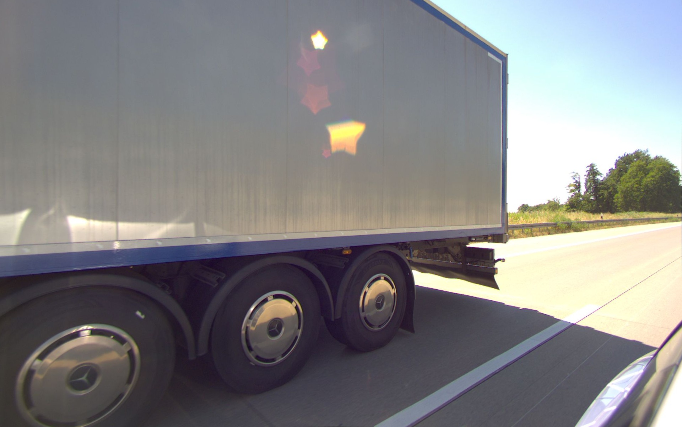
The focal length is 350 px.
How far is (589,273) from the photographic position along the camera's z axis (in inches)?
326

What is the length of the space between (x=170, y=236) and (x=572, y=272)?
9.10 metres

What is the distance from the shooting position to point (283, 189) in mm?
3105

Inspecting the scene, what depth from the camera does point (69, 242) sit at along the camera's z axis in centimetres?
193

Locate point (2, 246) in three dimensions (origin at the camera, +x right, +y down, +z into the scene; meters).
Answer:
(-1.68, 0.18, 1.77)

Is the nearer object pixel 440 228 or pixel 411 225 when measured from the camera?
pixel 411 225

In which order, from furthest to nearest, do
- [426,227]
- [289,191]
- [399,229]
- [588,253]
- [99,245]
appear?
[588,253] > [426,227] > [399,229] > [289,191] > [99,245]

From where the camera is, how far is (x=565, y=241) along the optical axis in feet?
54.1

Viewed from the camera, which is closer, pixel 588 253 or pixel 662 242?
pixel 588 253

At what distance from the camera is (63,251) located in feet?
6.29

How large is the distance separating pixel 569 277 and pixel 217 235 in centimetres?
807

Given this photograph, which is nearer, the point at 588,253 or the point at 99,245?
the point at 99,245

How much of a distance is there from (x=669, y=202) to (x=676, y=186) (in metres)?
3.48

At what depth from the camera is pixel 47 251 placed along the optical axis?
1874mm

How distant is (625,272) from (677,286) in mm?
1715

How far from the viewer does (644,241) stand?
54.4 ft

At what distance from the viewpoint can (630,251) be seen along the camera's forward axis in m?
12.7

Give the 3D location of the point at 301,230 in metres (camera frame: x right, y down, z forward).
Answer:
(-0.29, 0.16, 2.89)

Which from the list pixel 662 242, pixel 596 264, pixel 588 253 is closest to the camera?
pixel 596 264

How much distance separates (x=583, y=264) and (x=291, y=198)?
9.77 metres

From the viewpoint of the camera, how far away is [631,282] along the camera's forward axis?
7.25m

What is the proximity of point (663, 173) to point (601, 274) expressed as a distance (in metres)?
94.7

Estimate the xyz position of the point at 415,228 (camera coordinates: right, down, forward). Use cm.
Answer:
(90, 21, 403)
